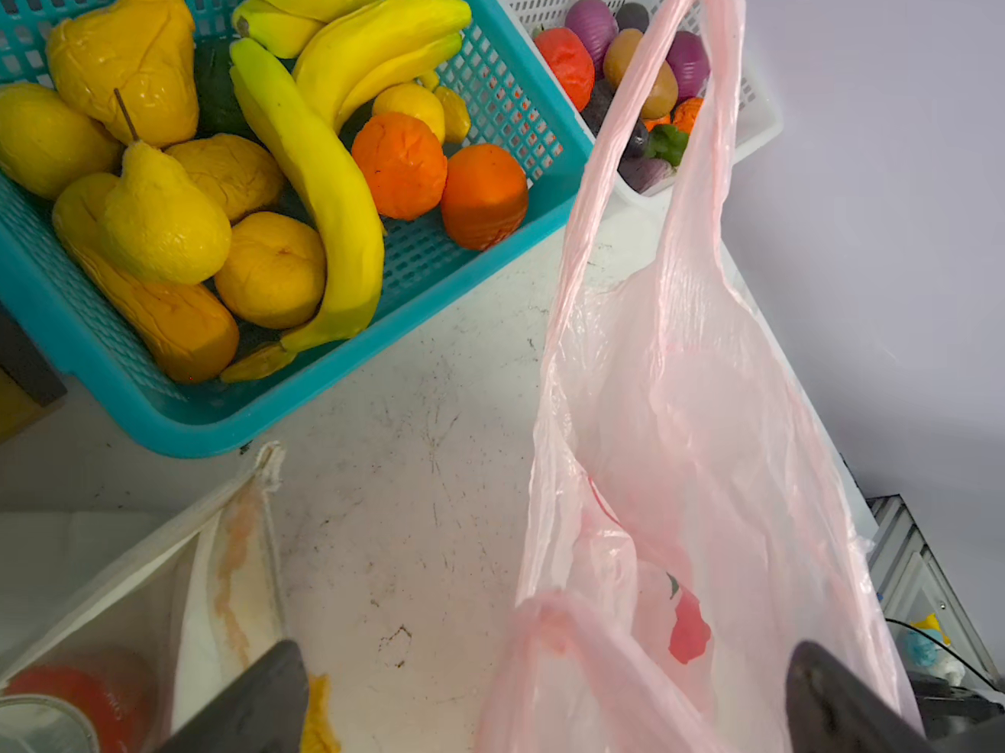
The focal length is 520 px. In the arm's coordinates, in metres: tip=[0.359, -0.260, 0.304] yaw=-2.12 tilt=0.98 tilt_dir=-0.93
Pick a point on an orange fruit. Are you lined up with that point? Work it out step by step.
Orange fruit: pixel (395, 149)
Spot straight below the gripper: (322, 640)
Offset right in the picture ~ -0.012 m, ignoring height (the point only appears right of the landing spot because of the viewpoint)
Offset up in the picture ~ 0.290 m
Picture right, in the arm's axes = (cos(yaw), sin(yaw)) = (cos(-2.12), sin(-2.12)) = (-0.522, -0.853)
Picture up, in the arm's axes = (-sin(yaw), cos(yaw)) = (0.853, -0.522)
Move = offset right * picture right + offset up * picture up = -0.012 * (-0.522, -0.853) + 0.290 * (0.853, -0.522) = (0.254, -0.141) m
Target = tip + move = (0.359, -0.260) + (0.254, -0.141) = (0.613, -0.401) m
Length of the move = sqrt(0.254**2 + (-0.141)**2) = 0.291 m
Lined up (within 0.02 m)? 0.291 >= 0.02, so no
